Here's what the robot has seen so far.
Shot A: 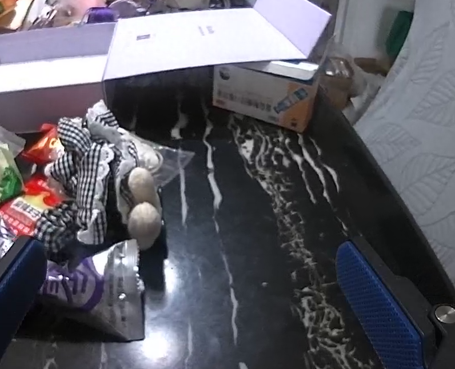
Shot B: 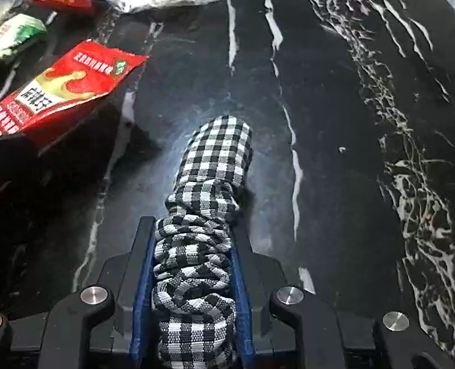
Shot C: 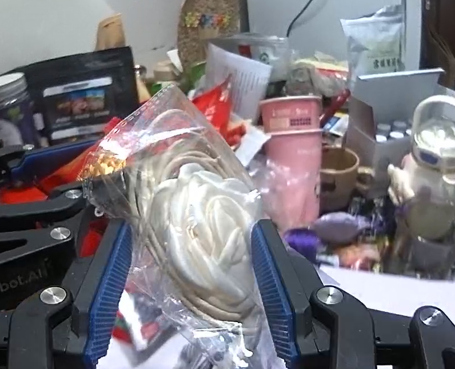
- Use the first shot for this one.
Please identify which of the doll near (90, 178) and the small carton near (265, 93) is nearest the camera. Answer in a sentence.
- Comparing how far the doll near (90, 178) and the small carton near (265, 93) are from the camera, the nearer is the doll.
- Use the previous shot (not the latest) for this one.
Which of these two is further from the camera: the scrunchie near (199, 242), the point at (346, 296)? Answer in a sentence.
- For the scrunchie near (199, 242) versus the point at (346, 296), the deeper object is the point at (346, 296).
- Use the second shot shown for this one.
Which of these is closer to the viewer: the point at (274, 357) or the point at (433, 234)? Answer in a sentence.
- The point at (274, 357) and the point at (433, 234) differ in depth, and the closer of them is the point at (274, 357).
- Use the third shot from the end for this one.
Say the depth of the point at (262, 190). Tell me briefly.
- The point at (262, 190) is at a depth of 12.7 inches.
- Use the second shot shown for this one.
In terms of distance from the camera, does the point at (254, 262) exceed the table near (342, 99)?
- no
